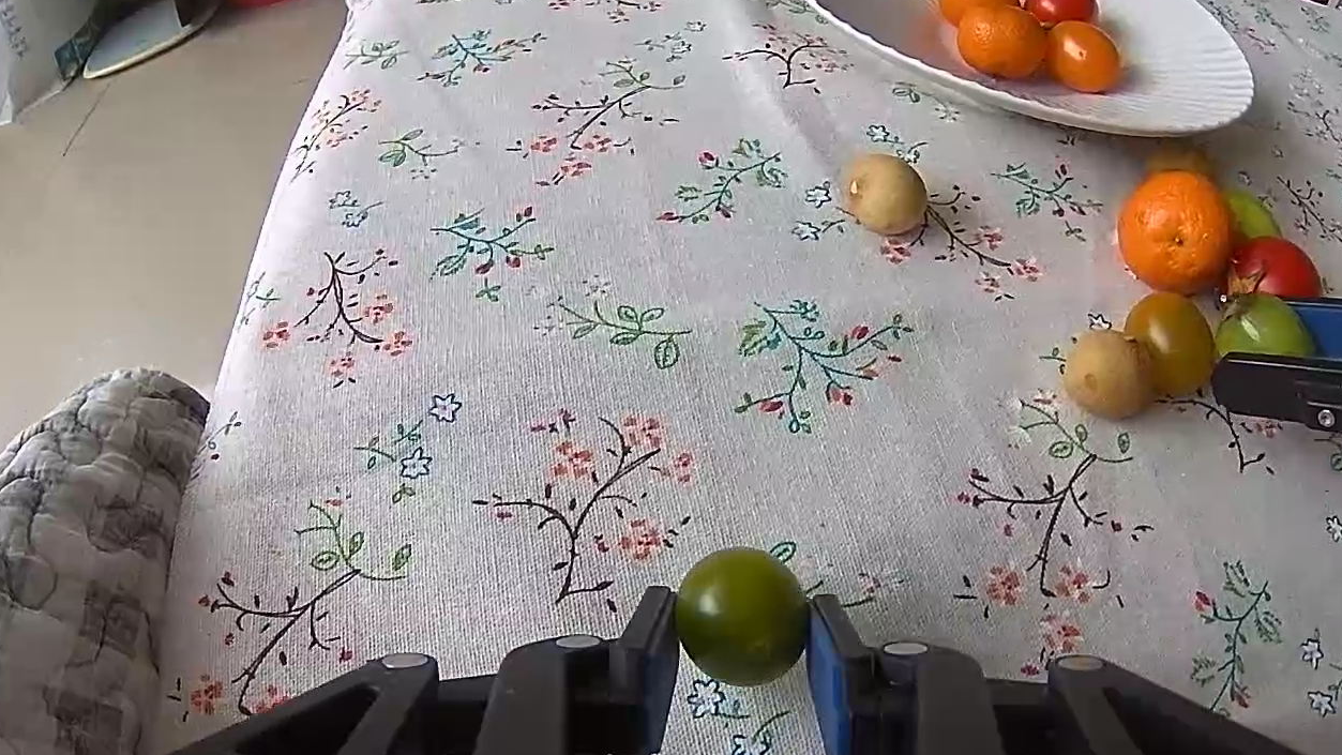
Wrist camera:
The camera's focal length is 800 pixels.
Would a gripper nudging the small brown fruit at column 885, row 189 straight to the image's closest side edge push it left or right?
right
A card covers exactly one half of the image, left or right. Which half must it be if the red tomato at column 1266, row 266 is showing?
left
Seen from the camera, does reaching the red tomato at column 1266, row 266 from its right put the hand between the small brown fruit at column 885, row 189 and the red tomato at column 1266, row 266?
no
